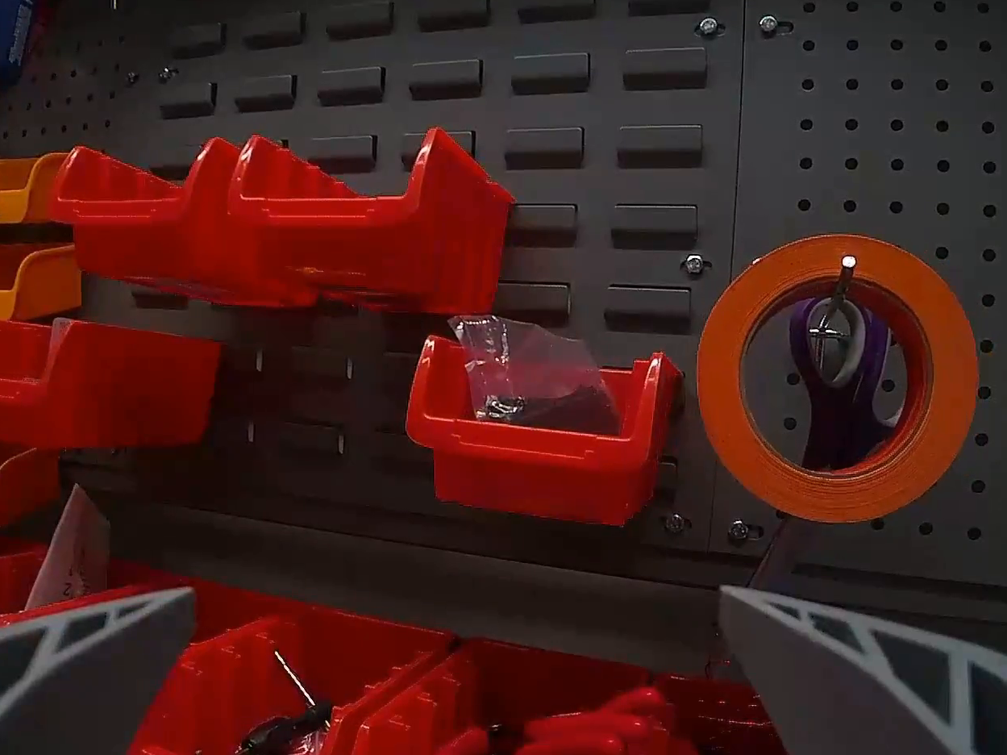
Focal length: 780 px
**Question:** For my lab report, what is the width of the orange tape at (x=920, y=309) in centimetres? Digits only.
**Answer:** 11.1

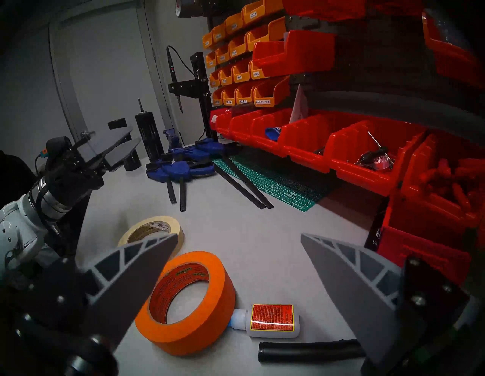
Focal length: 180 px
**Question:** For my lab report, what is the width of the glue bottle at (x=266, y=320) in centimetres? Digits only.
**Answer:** 3.3

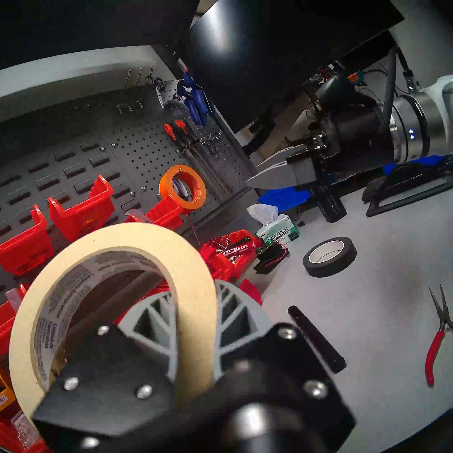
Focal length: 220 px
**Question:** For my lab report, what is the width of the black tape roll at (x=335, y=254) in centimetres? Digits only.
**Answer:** 10.7

